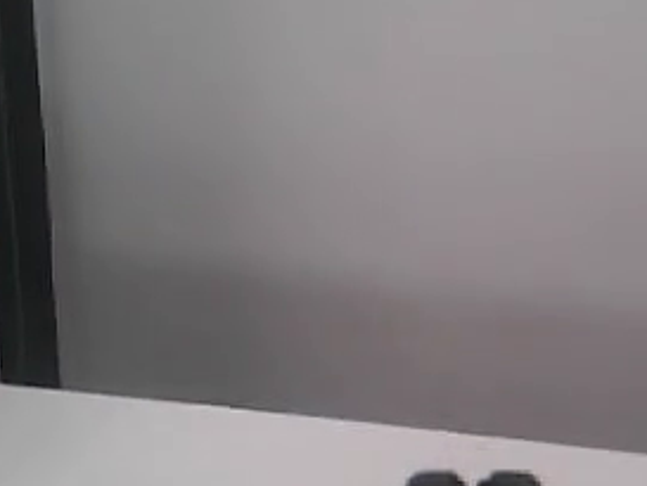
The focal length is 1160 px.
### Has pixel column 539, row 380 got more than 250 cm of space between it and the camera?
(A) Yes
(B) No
(B)

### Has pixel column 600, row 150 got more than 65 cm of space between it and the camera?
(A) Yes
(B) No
(A)

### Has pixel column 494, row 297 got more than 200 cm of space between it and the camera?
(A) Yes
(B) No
(B)

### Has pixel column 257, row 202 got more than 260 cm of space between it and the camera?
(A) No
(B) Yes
(A)

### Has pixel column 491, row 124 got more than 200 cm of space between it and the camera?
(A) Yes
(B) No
(B)

